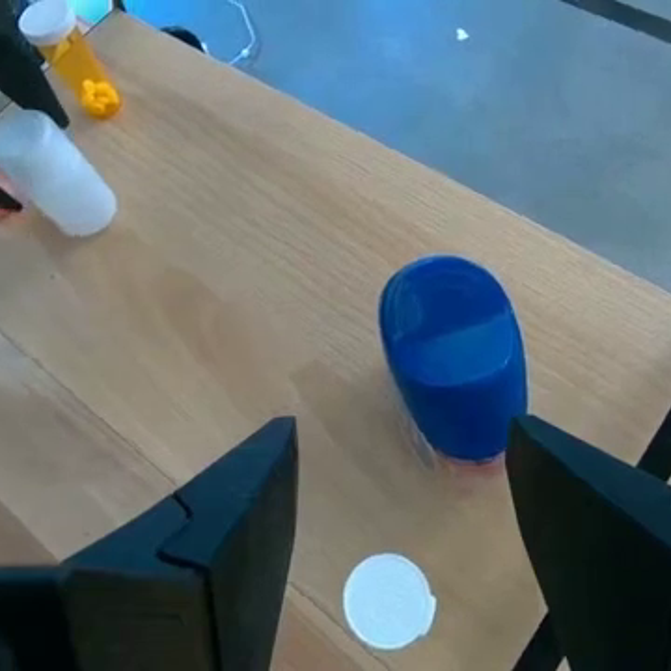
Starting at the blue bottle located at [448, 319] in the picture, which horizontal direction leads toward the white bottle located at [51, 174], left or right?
Left
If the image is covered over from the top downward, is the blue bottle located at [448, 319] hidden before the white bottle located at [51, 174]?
No
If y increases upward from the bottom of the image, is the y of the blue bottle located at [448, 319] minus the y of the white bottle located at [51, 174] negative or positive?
Negative
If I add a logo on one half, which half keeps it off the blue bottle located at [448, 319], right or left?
Left
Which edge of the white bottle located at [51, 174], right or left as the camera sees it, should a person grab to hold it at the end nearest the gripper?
Right
